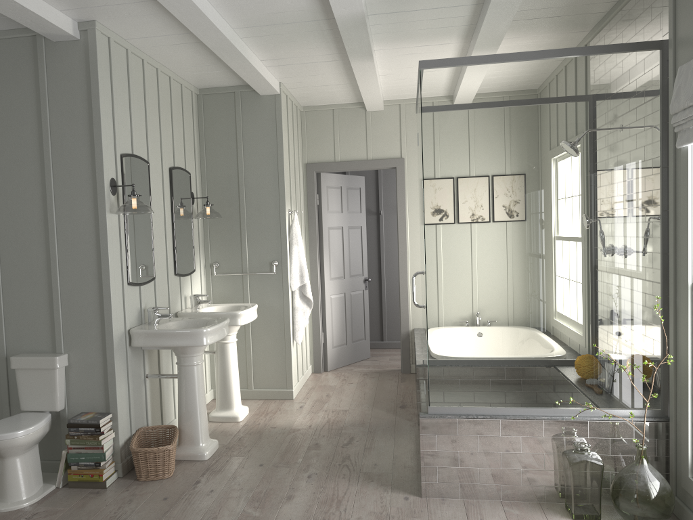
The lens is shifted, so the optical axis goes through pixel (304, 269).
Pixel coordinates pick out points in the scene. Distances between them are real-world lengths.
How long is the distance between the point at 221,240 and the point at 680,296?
3.57m

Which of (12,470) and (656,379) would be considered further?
(12,470)

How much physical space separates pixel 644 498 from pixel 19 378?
11.4ft

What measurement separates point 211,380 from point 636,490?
11.7 ft

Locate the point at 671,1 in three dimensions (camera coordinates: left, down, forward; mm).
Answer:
(-1758, -1286, 2868)

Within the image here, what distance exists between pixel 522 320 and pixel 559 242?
451mm

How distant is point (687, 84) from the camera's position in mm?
2660

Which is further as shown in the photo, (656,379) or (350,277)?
(350,277)

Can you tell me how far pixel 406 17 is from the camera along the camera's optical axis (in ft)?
12.1

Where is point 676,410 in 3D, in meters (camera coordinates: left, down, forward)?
(-1.84, 0.70, 2.96)

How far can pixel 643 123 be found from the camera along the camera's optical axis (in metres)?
3.01

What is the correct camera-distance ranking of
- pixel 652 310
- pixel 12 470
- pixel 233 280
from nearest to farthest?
1. pixel 652 310
2. pixel 12 470
3. pixel 233 280

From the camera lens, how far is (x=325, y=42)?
4.12m

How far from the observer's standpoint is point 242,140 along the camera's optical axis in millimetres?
5262

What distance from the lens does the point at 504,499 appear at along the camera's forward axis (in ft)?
10.5

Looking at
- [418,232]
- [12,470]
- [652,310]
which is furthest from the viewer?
[418,232]

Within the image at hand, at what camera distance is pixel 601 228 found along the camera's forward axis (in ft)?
10.1

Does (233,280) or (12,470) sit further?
(233,280)

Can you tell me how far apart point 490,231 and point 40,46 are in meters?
2.86

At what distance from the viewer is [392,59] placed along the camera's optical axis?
181 inches

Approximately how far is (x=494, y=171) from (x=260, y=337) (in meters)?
2.84

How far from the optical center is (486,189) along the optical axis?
10.4 feet

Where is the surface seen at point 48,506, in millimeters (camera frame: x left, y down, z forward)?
(1435, 1327, 3346)
